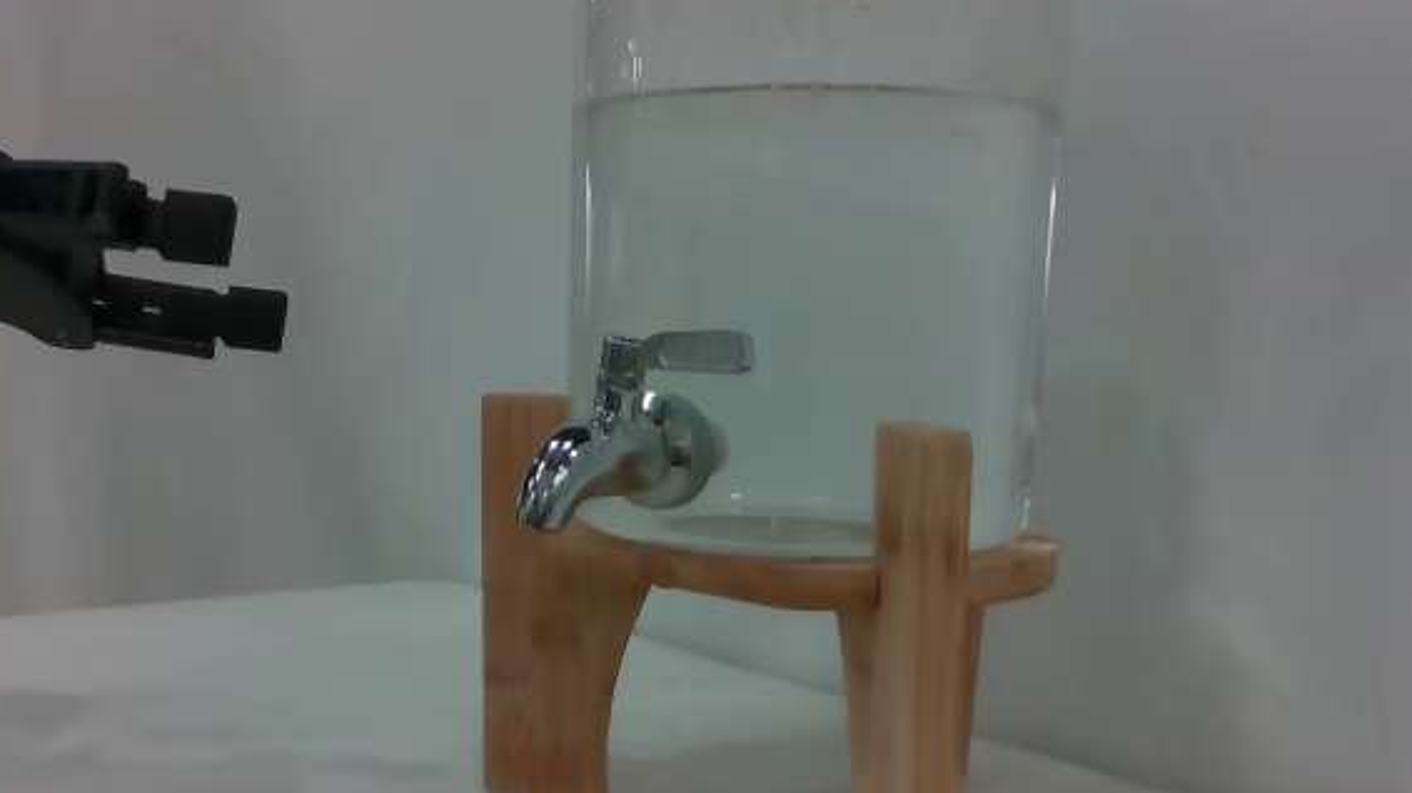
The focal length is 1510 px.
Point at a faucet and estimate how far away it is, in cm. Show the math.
Location: (629, 437)
Opposite edges: (594, 404), (712, 475)
Size in the image = sqrt((712 - 594)^2 + (475 - 404)^2) = 138 px
Physical size ≈ 4.0 cm
Distance from the camera = focal length * physical size / size in the image = 1510 * 4.0 / 138 = 43.8 cm
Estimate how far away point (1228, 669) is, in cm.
55.9
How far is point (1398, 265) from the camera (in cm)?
50.0
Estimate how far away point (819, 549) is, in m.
0.435
